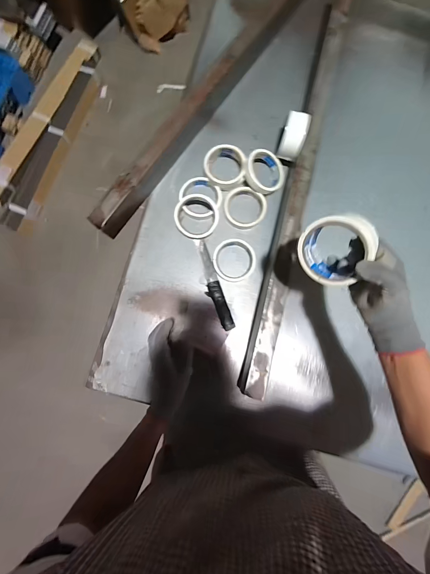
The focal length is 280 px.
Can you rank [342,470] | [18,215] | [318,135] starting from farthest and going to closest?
[18,215] > [342,470] > [318,135]

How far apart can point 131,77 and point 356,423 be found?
5.570 ft

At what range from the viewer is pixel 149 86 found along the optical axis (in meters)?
1.39

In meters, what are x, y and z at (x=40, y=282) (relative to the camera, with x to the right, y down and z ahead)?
(-0.771, -0.018, 1.223)

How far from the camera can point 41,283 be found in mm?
1226

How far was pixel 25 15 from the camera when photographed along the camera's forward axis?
3.903 ft

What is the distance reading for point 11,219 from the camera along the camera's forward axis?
118.2 cm

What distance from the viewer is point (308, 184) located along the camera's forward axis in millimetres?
557

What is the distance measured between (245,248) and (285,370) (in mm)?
271

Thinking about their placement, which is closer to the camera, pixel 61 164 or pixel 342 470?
pixel 342 470

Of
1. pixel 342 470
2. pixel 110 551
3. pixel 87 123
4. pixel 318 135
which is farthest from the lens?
pixel 87 123

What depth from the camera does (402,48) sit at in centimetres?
67.7

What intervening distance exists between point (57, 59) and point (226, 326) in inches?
63.24

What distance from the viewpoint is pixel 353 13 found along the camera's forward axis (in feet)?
2.27

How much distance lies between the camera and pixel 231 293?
60.0cm

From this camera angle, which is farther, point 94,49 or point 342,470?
point 94,49

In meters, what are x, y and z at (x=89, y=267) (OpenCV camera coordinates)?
(-0.599, -0.094, 1.319)

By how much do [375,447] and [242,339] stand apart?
38.3 centimetres

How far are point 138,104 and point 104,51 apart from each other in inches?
11.21

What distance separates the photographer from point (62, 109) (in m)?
1.29

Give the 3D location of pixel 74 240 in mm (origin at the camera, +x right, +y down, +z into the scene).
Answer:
(-649, -216, 1279)

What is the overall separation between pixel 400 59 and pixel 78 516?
112.4 cm
